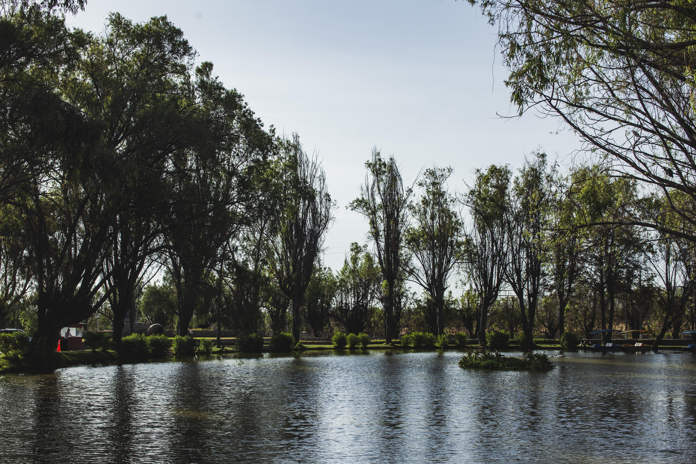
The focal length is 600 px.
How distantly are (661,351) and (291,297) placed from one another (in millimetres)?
27625

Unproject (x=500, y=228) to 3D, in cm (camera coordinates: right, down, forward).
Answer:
(1298, -25, 5195)

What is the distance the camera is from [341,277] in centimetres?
6730

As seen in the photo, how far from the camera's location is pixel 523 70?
11787 mm

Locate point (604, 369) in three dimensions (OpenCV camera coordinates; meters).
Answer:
(10.99, 5.91, 26.15)

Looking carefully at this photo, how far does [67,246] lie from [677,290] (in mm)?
52097

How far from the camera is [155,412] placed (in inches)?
524

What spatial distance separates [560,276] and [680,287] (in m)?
14.0

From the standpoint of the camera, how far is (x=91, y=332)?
3540cm

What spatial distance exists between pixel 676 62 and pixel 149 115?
2077 centimetres

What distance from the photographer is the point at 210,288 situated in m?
30.6

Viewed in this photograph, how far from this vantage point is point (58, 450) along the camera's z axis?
944cm

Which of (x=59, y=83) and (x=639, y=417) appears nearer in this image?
(x=639, y=417)

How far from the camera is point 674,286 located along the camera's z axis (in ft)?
162

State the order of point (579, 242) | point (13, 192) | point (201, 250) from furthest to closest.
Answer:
point (201, 250) > point (13, 192) > point (579, 242)

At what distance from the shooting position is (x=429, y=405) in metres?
14.6

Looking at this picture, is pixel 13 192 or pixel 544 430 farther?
pixel 13 192

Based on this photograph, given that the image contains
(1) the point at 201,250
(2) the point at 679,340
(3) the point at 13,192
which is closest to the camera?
(3) the point at 13,192

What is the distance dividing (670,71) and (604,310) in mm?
46188

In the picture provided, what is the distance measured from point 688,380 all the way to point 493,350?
2081 centimetres

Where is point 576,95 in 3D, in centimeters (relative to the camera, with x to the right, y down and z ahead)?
(467, -280, 1256)

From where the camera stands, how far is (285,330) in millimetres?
63735

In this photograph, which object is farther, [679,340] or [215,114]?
[679,340]
